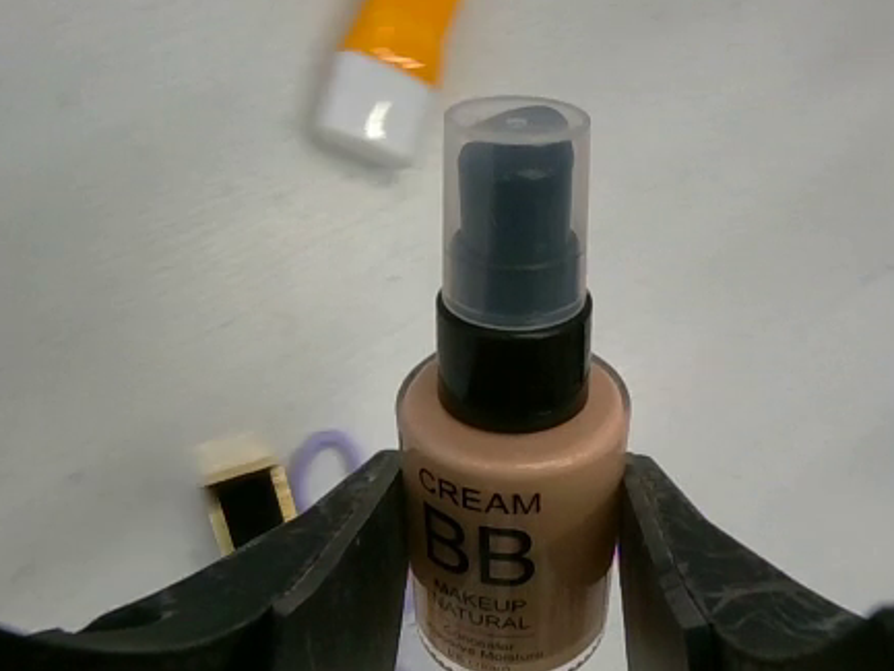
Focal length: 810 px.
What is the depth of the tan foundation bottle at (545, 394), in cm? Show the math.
Actual size ≈ 3.6 cm
Edge pixels: (399, 394), (626, 394)
Size in pixels = 626 - 399 = 227 px
Depth = focal length × actual size / size in pixels = 810 × 3.6 / 227 = 12.8 cm
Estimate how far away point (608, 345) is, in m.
0.322
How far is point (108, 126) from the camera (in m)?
0.255
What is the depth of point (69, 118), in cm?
25.1
